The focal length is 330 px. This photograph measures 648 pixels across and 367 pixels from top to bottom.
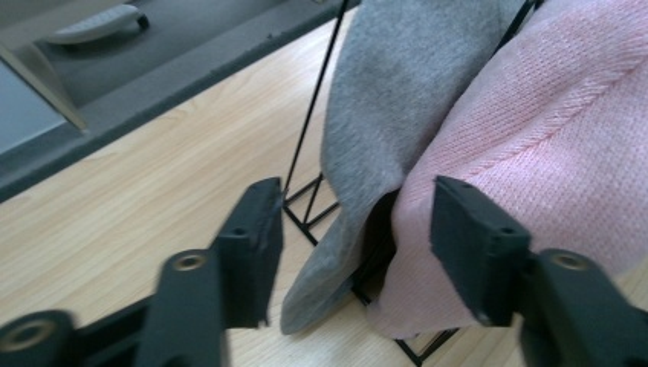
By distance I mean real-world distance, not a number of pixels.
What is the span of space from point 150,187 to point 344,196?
0.24 metres

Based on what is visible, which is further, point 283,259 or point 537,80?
point 283,259

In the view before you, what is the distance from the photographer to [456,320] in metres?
0.15

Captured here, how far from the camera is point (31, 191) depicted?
318 millimetres

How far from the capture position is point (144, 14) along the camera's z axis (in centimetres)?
151.1

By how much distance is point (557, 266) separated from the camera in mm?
61

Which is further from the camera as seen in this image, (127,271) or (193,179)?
(193,179)

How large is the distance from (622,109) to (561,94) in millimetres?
16

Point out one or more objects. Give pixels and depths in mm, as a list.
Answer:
- grey hat (382,107): 133 mm
- pink hat (552,146): 100 mm

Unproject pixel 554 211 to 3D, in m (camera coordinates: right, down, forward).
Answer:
(0.066, 0.008, 0.095)

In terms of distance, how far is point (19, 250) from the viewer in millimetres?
285

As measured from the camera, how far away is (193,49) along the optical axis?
4.630 ft

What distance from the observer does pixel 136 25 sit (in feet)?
5.06

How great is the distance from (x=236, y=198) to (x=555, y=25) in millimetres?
253

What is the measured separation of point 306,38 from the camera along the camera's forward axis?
0.42m

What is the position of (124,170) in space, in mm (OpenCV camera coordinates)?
(-197, -13, 324)

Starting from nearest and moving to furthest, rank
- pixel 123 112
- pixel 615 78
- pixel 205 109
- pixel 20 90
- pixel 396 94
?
pixel 615 78 → pixel 396 94 → pixel 205 109 → pixel 20 90 → pixel 123 112

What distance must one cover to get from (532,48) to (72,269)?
34.0 centimetres
